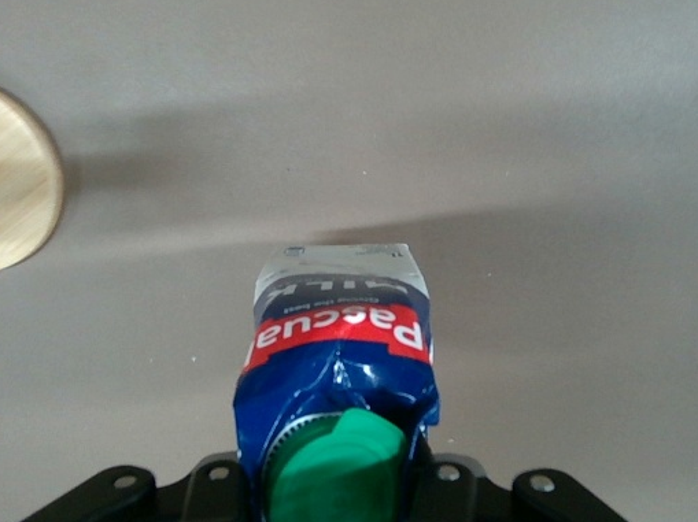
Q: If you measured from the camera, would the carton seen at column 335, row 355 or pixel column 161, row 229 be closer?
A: The carton seen at column 335, row 355
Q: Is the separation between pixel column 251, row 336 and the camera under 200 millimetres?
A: No
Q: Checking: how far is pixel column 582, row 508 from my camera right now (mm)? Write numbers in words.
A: One hundred one millimetres
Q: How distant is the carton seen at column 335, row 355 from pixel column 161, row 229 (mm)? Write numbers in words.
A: Two hundred sixty-four millimetres
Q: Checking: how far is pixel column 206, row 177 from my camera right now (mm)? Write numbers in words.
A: Three hundred forty-five millimetres
